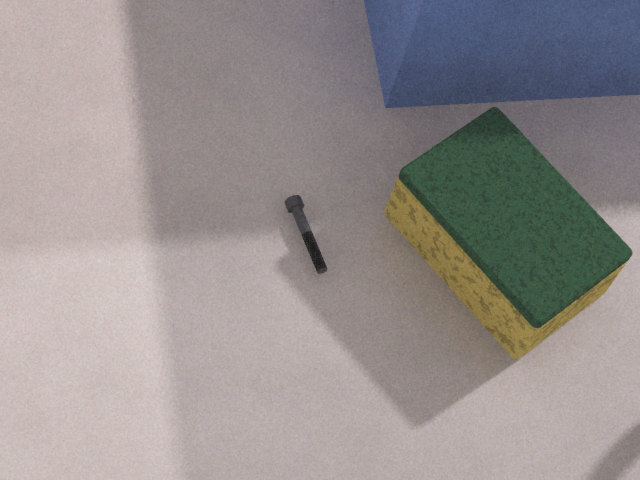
Work out how far the sponge at <505, 231> is from the camera's viewpoint.
Answer: The sponge at <505, 231> appears at a camera distance of 68.2 cm.
Find the distance between the bolt at <305, 231> and the sponge at <505, 231>.
Answer: The bolt at <305, 231> and the sponge at <505, 231> sit about 8.7 cm from each other.
Give me the range from the camera to the bolt at <305, 231>.
Answer: The distance between the lens and the bolt at <305, 231> is 70.6 cm.
what is distance of the spot at <6, 390> to the camera
Answer: From where the picture was taken, the spot at <6, 390> is about 65.9 cm away.
What's the distance to the spot at <507, 143> from the camera position?
Answer: The distance from the camera to the spot at <507, 143> comes out to 70.2 cm.
